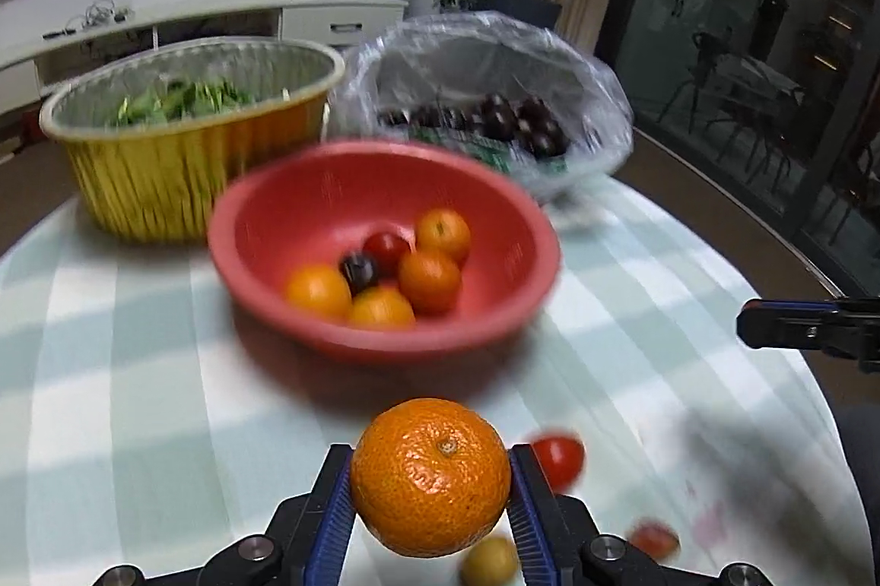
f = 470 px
1. The round orange mandarin seen at [431, 476] width?
I'd estimate 1.5 in.
2. how far away is the checked green-and-white tablecloth seen at [64, 400] from the camera in this shot
Approximately 7.8 in.
